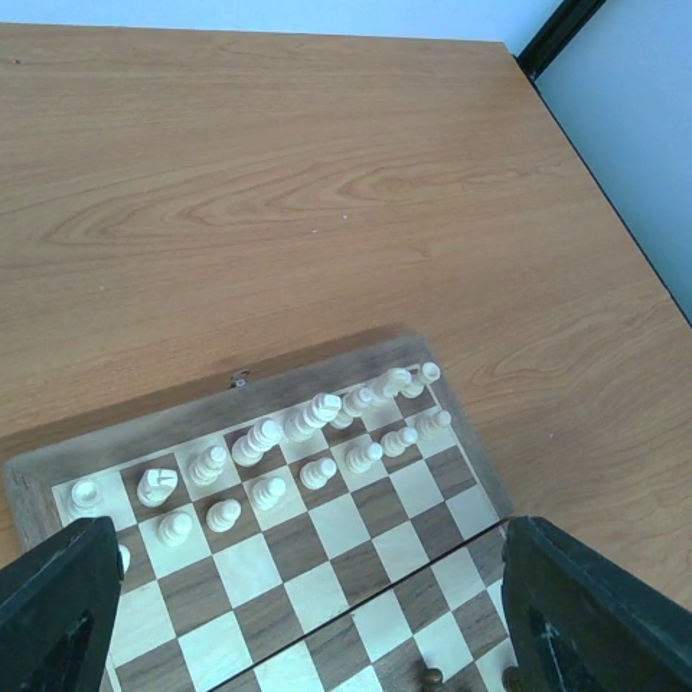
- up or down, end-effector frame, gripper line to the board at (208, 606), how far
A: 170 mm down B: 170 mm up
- A
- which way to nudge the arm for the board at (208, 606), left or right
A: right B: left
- B
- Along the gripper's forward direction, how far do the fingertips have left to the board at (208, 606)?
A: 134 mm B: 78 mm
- A
